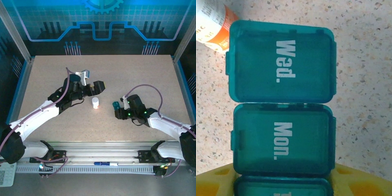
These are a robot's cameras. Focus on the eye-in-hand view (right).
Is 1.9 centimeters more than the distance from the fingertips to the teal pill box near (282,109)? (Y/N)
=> N
